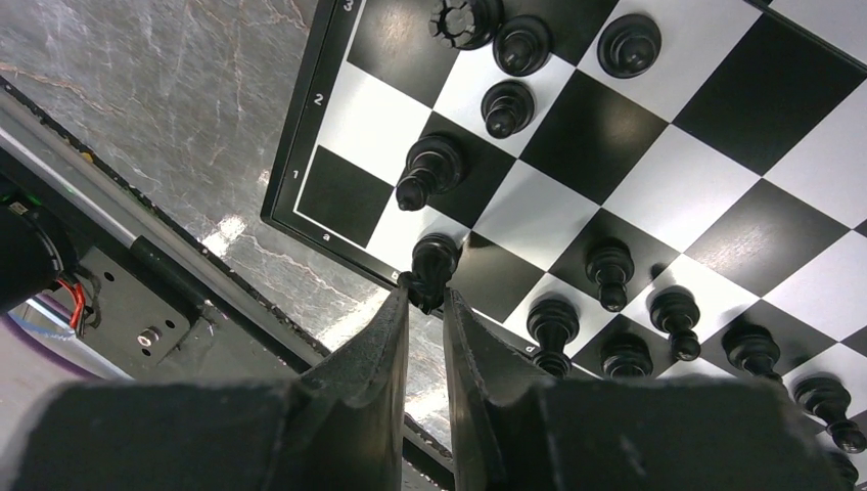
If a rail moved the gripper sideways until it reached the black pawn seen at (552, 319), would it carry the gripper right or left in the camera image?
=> right
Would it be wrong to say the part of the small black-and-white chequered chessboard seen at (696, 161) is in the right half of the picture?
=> no
